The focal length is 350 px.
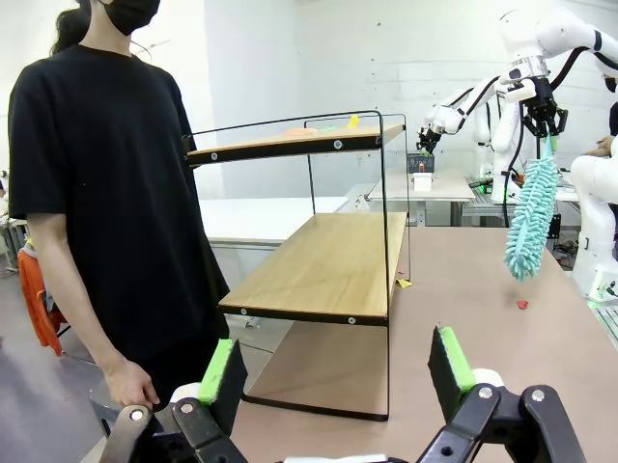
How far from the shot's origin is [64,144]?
17.72 inches

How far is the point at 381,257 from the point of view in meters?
0.489

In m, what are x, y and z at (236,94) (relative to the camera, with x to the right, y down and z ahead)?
(-0.491, -0.946, 2.139)

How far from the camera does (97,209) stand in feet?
1.667

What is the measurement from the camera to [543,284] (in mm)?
648

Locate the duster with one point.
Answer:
(531,217)

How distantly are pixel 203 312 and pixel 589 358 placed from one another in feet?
2.442

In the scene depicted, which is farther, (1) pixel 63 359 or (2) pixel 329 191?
(2) pixel 329 191

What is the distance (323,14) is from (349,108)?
3.524 feet

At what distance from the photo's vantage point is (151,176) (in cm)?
59.2

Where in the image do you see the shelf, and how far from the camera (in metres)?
(328, 265), 0.478 metres

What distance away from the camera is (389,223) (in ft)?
2.056

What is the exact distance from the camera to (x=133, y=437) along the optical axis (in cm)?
7.8

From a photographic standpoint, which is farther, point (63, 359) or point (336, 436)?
point (63, 359)

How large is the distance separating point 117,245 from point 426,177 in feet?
5.919

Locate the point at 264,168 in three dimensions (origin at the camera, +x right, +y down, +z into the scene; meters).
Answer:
(-0.340, -0.506, 2.515)

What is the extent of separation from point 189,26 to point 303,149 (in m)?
1.999

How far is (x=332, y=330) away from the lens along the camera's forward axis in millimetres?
603
